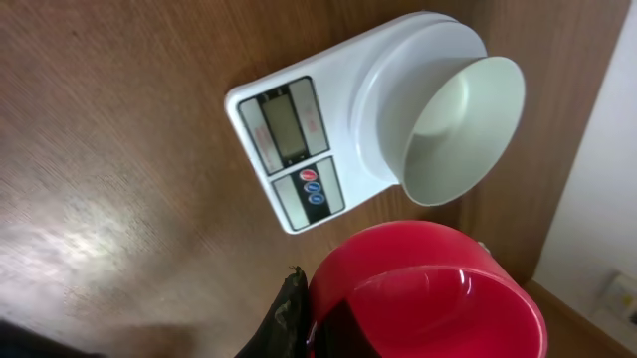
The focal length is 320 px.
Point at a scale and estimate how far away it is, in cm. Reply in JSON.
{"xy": [392, 112], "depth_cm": 23.5}
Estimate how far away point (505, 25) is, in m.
0.323
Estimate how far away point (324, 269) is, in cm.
8.4
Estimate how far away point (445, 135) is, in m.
0.293
